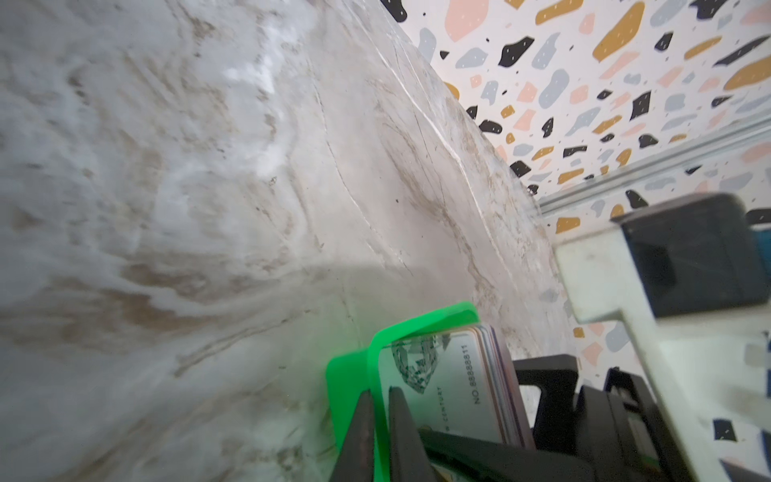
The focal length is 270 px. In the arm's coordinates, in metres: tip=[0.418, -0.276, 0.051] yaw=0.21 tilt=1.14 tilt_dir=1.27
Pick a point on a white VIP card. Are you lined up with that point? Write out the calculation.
White VIP card: pixel (437, 367)
Spot straight below the gripper: (331, 401)
Offset right in the picture ≈ 0.023 m
Offset up in the picture ≈ 0.011 m
Picture right, in the arm's axes = (cos(yaw), sin(yaw)) = (cos(0.21), sin(0.21)) = (0.978, 0.208)
Picture up, in the arm's axes = (-sin(yaw), cos(yaw)) = (-0.208, 0.978)
Move = offset right * picture right + offset up * picture up = 0.023 * (0.978, 0.208) + 0.011 * (-0.208, 0.978) = (0.020, 0.016) m
Goal = tip + move = (0.418, -0.276) + (0.020, 0.016) = (0.438, -0.260) m
Distance to move = sqrt(0.020^2 + 0.016^2) = 0.026 m
Lined up (within 0.02 m)? 0.026 >= 0.02, so no
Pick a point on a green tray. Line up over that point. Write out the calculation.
Green tray: pixel (346, 389)
Spot straight below the gripper: (331, 401)
Offset right in the picture ≈ 0.002 m
Offset up in the picture ≈ 0.005 m
Picture right, in the arm's axes = (cos(yaw), sin(yaw)) = (cos(0.21), sin(0.21)) = (0.978, 0.208)
Picture up, in the arm's axes = (-sin(yaw), cos(yaw)) = (-0.208, 0.978)
Move = offset right * picture right + offset up * picture up = 0.002 * (0.978, 0.208) + 0.005 * (-0.208, 0.978) = (0.001, 0.005) m
Goal = tip + move = (0.418, -0.276) + (0.001, 0.005) = (0.419, -0.271) m
Distance to move = sqrt(0.001^2 + 0.005^2) = 0.005 m
Already lined up (within 0.02 m)? 0.005 < 0.02, so yes
